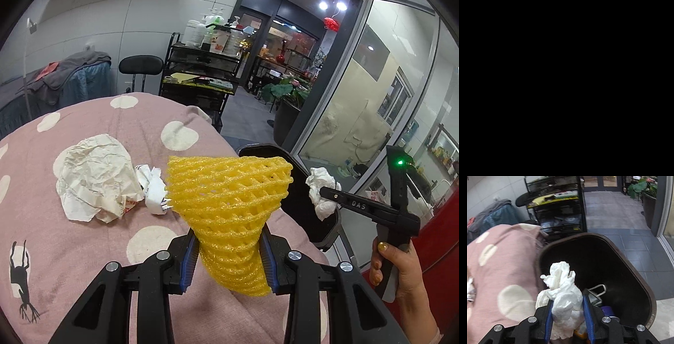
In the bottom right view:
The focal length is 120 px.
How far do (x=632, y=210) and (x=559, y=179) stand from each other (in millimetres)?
2245

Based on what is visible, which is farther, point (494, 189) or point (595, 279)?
point (494, 189)

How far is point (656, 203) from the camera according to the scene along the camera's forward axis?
987mm

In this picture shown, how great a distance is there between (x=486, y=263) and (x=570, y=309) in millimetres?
247

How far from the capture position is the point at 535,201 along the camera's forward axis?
2.061 ft

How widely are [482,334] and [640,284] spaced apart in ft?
0.988

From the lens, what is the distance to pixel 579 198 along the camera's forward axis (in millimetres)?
611

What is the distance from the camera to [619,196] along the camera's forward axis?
300.2 centimetres

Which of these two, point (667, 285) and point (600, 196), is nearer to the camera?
point (667, 285)

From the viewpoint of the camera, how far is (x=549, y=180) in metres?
0.604

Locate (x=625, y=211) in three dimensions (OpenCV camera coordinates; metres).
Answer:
(1.183, -1.061, 2.141)

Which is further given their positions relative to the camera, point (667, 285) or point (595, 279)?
point (667, 285)

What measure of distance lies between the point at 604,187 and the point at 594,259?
164.34 inches

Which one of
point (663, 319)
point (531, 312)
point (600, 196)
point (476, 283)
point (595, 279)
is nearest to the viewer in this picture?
point (531, 312)

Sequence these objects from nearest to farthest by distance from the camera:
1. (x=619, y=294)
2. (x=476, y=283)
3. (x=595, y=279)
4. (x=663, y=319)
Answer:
(x=476, y=283)
(x=619, y=294)
(x=595, y=279)
(x=663, y=319)

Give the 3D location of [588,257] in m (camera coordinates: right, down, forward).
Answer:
(0.059, -0.008, 0.381)

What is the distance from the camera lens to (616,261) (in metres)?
0.282

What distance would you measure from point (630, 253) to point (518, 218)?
1.326 metres

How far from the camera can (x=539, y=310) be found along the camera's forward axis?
0.289ft

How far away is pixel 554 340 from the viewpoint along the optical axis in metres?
0.152

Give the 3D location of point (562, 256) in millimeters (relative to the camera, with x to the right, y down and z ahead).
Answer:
(-25, -11, 353)

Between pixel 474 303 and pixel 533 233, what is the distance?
11.36 inches

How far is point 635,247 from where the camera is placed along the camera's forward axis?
1162 millimetres
